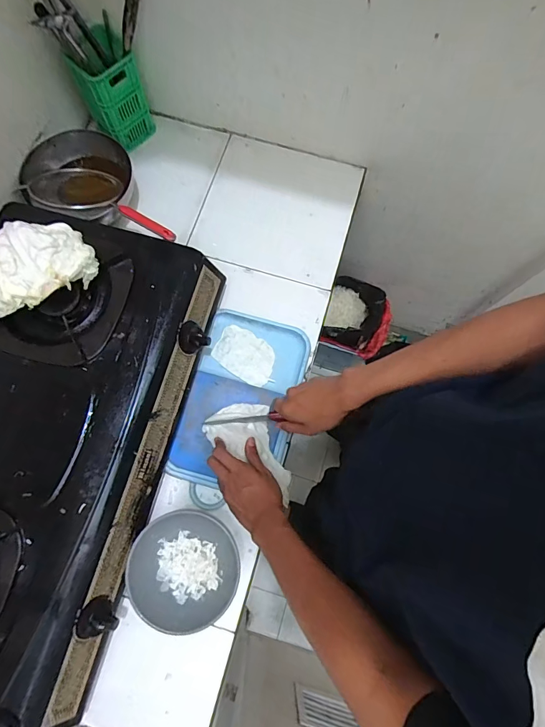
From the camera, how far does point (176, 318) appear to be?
62.7cm

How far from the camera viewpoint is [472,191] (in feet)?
2.781

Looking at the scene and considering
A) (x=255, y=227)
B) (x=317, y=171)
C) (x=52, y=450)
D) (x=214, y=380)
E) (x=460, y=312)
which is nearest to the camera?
(x=52, y=450)

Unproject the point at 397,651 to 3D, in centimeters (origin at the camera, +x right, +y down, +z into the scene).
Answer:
(10.3, 23.8, 33.0)

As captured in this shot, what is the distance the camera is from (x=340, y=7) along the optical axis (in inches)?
22.46

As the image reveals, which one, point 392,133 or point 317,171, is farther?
point 317,171

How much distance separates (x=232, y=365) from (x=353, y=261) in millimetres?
620

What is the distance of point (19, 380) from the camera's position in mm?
579

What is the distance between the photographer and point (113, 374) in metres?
0.592

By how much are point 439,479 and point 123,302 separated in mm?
498

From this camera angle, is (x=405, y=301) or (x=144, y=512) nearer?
(x=144, y=512)

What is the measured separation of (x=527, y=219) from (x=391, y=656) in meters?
0.910

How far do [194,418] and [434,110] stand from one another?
2.233 ft

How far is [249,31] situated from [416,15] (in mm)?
254

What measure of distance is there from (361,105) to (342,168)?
0.146m

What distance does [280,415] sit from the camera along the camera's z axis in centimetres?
60.7

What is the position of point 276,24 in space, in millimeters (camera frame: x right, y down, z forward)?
(6, -521, 613)

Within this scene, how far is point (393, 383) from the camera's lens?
492mm

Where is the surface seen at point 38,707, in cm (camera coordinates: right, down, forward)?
(-29.1, 42.9, 49.7)

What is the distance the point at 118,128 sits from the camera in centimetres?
77.3

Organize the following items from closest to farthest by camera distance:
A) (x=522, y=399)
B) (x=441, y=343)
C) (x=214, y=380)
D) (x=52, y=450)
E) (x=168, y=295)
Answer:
(x=522, y=399), (x=441, y=343), (x=52, y=450), (x=168, y=295), (x=214, y=380)

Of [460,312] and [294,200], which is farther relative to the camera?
[460,312]

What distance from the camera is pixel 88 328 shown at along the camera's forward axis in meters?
0.601
